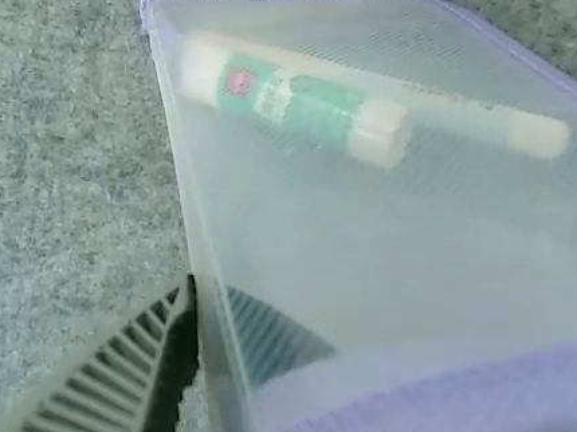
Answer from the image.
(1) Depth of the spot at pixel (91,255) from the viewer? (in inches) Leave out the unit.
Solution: 9.7
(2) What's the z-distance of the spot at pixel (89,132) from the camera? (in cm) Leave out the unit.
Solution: 24.3
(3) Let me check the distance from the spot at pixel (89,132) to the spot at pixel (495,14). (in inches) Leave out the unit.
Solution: 7.1
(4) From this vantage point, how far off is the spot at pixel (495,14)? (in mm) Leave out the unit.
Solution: 265
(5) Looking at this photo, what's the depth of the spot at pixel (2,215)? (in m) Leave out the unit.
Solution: 0.240
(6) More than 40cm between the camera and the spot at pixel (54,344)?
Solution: No
